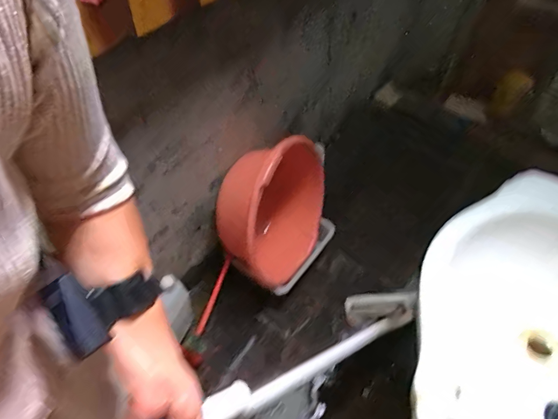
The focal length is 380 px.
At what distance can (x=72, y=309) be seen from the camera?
320 mm

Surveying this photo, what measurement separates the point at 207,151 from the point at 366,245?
2.269 feet

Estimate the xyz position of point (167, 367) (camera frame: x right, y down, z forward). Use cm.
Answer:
(-11.0, 15.5, 37.5)

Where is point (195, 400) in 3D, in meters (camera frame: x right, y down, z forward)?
(-0.085, 0.194, 0.389)

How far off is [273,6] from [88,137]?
92.0 cm

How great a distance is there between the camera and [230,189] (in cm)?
108.2

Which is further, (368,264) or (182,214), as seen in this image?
(368,264)

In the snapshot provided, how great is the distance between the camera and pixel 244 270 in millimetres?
1339

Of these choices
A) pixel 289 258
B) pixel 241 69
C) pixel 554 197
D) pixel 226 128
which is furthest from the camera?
pixel 289 258

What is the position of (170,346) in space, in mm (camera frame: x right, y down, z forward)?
(-108, 136, 379)

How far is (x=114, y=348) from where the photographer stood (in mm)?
359

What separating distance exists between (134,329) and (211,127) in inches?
27.93

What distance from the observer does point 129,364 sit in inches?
14.20

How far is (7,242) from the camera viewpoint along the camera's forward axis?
0.228m

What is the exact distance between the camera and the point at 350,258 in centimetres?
144.9

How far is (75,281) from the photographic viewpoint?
1.090 ft

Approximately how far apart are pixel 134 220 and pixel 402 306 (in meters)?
0.652

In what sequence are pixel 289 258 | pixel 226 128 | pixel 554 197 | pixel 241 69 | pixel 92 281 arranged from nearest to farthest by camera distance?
1. pixel 92 281
2. pixel 554 197
3. pixel 241 69
4. pixel 226 128
5. pixel 289 258

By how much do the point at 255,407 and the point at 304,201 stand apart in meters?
0.686

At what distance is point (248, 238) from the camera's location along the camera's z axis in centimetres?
107.6

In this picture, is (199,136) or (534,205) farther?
(199,136)

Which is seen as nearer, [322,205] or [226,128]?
[226,128]
